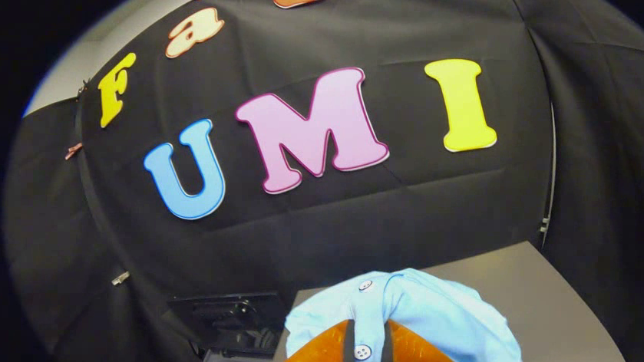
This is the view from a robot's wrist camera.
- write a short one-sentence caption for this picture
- a gripper reaches toward a light blue buttoned cloth on a grey surface, with colorful letters on a black cloth backdrop behind it.
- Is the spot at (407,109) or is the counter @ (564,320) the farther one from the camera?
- The spot at (407,109)
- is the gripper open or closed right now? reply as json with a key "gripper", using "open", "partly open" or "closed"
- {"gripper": "partly open"}
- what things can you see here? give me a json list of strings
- ["black cloth backdrop", "blue letter u", "pink letter m", "yellow letter i", "yellow letter f", "peach letter a", "light blue cloth with buttons", "grey surface", "orange gripper fingers", "clips", "black object at lower left", "pale wall"]
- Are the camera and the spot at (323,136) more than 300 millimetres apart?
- Yep
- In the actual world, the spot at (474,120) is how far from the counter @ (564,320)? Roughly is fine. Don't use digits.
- Six hundred one millimetres
